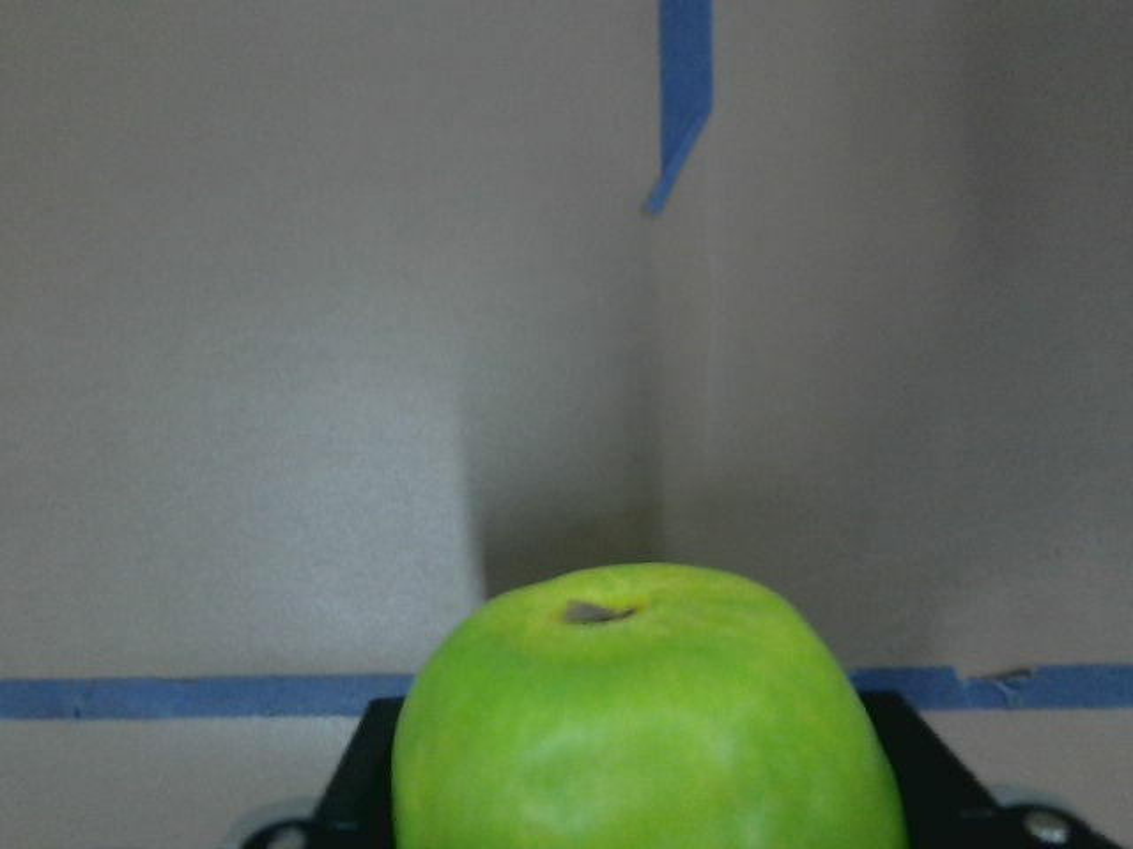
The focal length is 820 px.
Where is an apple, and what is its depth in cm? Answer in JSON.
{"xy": [634, 706], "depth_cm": 10.8}
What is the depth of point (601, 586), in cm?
14.2
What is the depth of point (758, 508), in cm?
16.9
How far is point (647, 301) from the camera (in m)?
0.164
